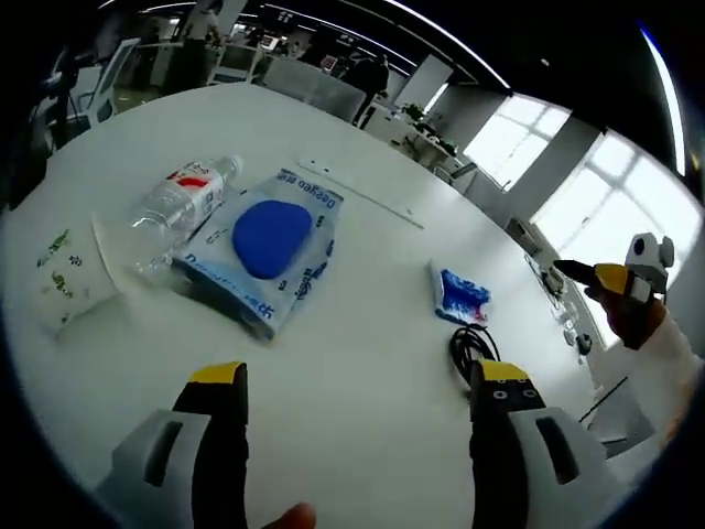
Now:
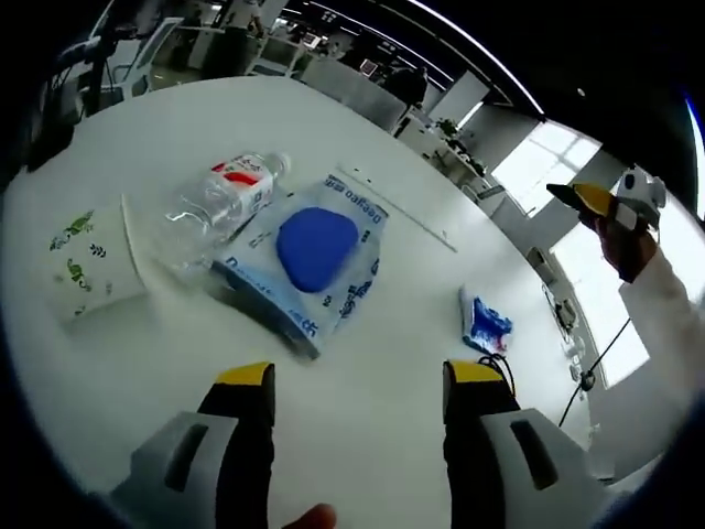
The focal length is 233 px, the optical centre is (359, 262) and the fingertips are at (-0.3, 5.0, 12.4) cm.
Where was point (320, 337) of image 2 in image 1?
[276, 319]
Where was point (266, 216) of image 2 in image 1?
[221, 214]
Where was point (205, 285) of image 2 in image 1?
[168, 282]
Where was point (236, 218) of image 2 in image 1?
[191, 219]
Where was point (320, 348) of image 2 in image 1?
[276, 329]
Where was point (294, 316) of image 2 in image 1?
[250, 301]
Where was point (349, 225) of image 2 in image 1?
[303, 213]
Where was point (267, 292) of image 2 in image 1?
[222, 281]
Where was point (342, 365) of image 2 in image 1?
[303, 344]
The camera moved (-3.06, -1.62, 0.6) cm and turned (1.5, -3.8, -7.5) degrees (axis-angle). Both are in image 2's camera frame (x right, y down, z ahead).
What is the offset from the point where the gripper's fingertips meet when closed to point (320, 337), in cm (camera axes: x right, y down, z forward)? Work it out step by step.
In image 1: (276, 319)
Lens distortion: too large to triangulate
Depth ~ 17.4 cm
Right of the camera ~ -3.1 cm
Down from the camera ~ 5.9 cm
From the fingertips = (right, down, depth) - fingertips = (-3.1, 5.9, 17.4) - (-0.3, 5.0, 12.4) = (-2.8, 0.9, 5.0) cm
Between the fingers? no
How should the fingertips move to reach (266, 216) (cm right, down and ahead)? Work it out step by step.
In image 1: (221, 214)
Lens distortion: too large to triangulate
Depth ~ 20.9 cm
Right of the camera ~ -9.0 cm
Down from the camera ~ -4.4 cm
From the fingertips = (right, down, depth) - fingertips = (-9.0, -4.4, 20.9) - (-0.3, 5.0, 12.4) = (-8.7, -9.4, 8.5) cm
Between the fingers? no
